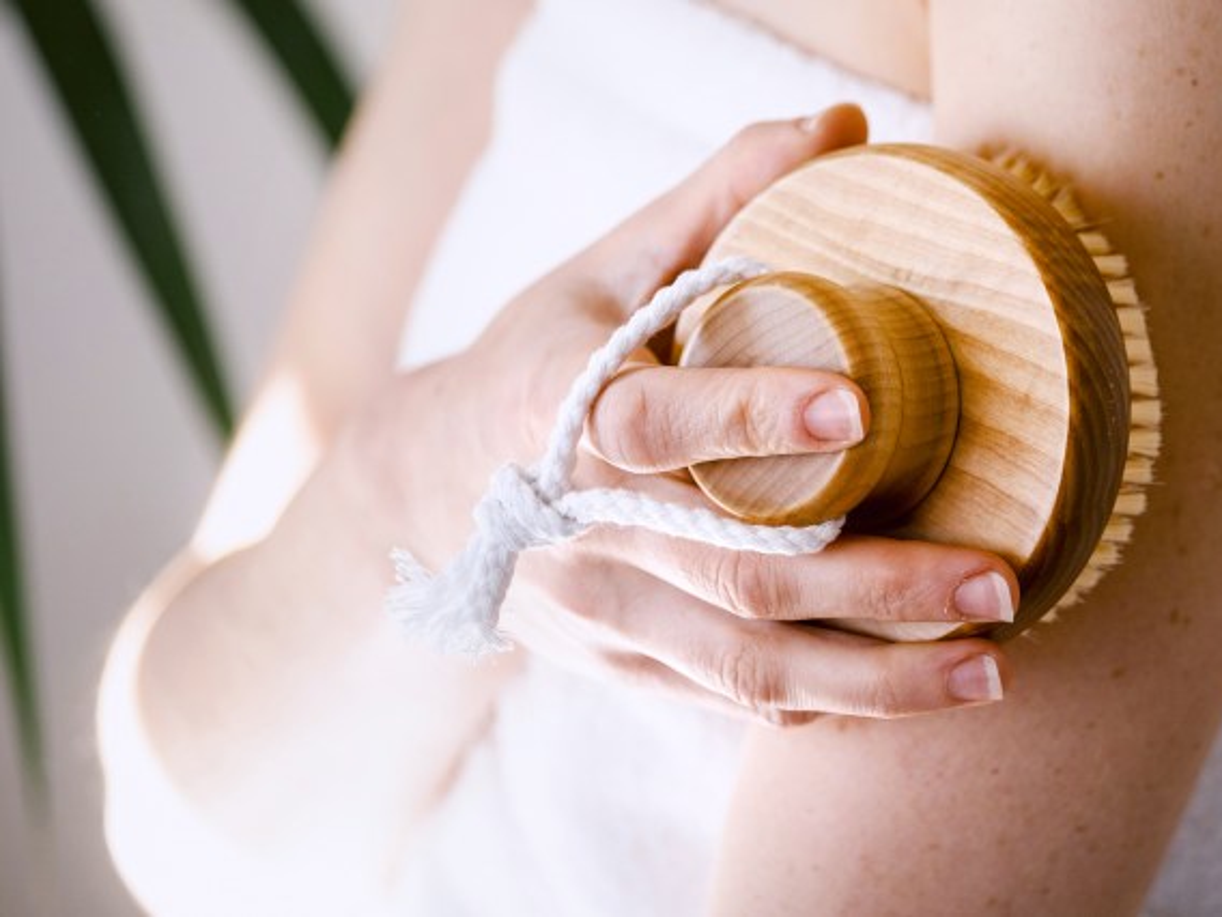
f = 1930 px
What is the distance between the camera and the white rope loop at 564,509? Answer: 33.6 cm
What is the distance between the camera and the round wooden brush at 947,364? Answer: 32.5 cm
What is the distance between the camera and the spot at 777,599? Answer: 34.4 cm
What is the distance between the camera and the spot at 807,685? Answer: 34.8 cm
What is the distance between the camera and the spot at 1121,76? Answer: 33.9 cm
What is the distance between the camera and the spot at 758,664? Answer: 35.7 cm
